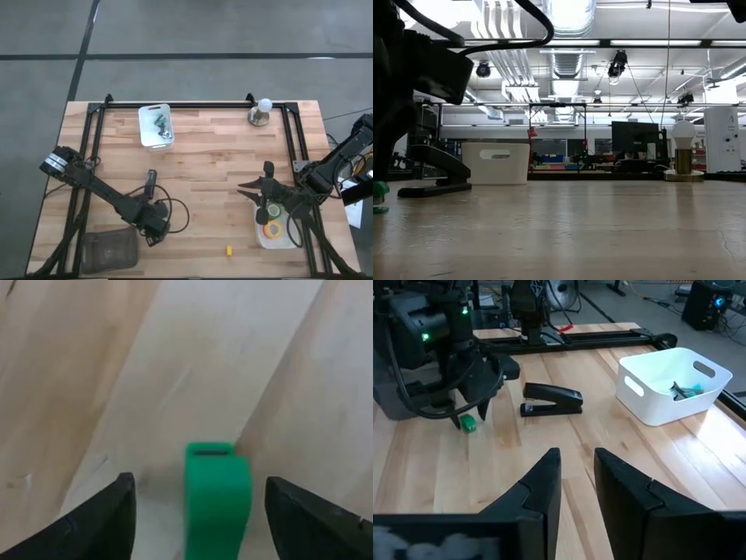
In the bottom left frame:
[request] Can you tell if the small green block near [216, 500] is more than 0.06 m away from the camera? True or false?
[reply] true
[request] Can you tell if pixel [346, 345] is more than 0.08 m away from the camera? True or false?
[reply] true
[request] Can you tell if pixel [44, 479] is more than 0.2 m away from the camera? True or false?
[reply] false
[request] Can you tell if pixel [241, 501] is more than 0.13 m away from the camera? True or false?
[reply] false
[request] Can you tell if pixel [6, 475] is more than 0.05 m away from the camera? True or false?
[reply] true
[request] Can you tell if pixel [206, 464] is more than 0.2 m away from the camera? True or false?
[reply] false
